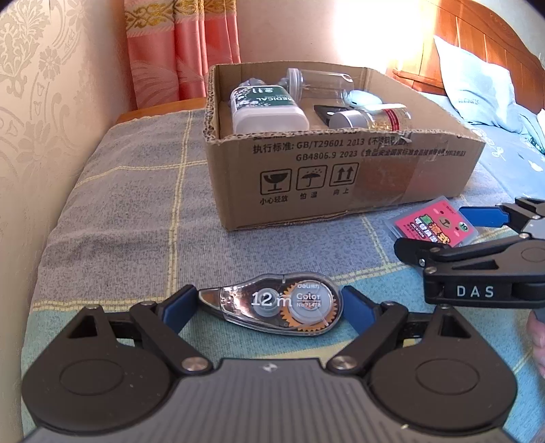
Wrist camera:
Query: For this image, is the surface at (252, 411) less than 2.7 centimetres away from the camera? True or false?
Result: False.
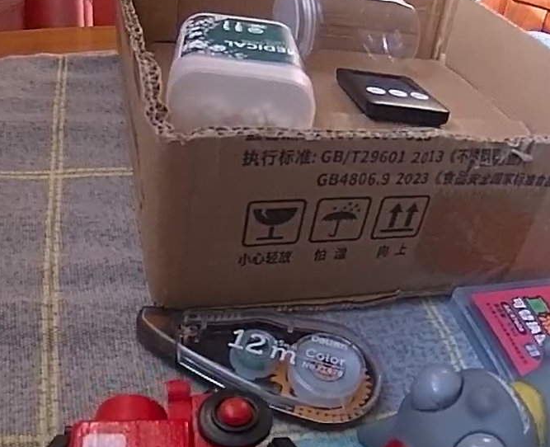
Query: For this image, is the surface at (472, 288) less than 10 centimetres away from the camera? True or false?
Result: False.
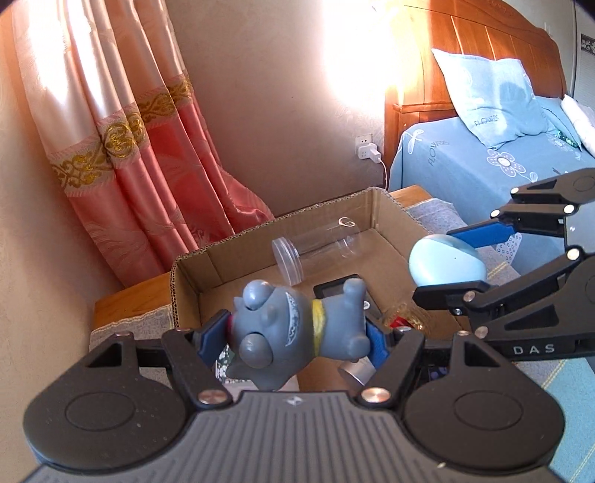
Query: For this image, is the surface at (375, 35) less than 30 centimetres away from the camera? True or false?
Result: False.
